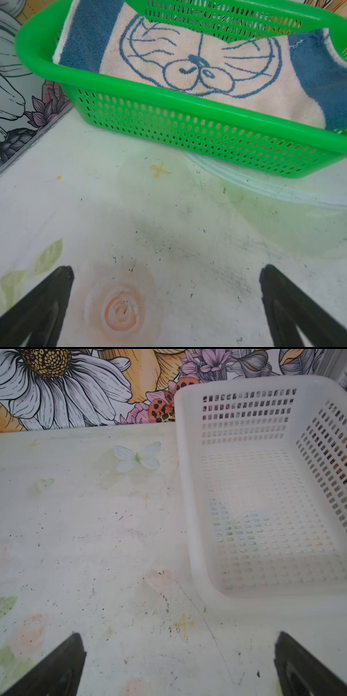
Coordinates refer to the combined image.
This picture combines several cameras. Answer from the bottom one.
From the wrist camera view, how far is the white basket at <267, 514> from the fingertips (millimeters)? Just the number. 277
